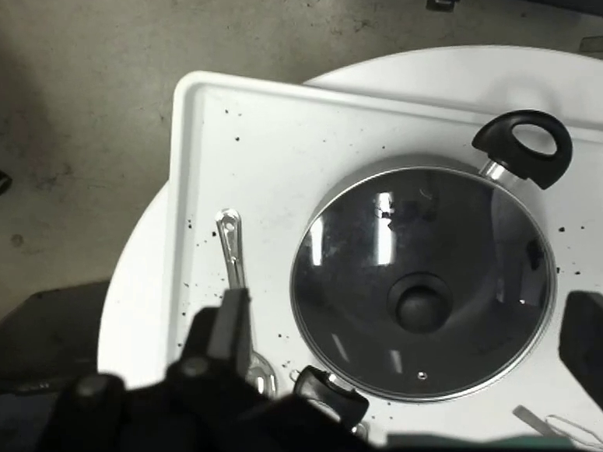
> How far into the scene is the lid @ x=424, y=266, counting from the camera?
It's 22 inches away.
